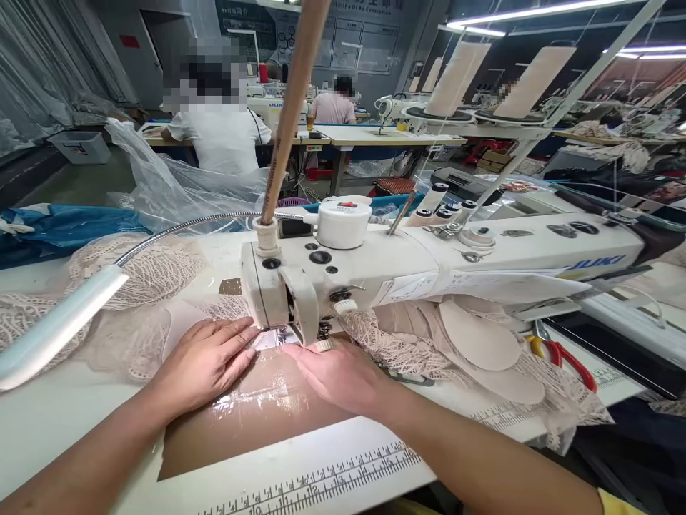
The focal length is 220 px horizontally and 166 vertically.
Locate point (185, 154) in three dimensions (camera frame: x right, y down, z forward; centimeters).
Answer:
(-98.7, -85.6, 127.3)

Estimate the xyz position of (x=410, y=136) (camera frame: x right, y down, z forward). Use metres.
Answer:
(0.443, -1.071, 1.575)

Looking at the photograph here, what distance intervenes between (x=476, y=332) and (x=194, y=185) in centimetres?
65.0

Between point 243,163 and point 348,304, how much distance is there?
108.7cm

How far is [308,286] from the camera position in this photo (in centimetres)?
11.3

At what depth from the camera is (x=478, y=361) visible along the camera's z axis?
12.77 inches

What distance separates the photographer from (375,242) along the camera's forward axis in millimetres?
198

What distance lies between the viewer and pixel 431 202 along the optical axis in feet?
1.628

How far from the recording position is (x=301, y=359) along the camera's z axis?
0.843 feet

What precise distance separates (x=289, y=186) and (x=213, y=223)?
1.612 metres

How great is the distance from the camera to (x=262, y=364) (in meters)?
0.279

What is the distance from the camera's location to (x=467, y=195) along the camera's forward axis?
0.726 meters

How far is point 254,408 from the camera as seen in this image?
0.789ft

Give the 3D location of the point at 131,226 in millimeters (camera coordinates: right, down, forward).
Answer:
(-438, -85, 404)

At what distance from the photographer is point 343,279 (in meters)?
0.162

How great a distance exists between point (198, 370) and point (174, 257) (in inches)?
10.32
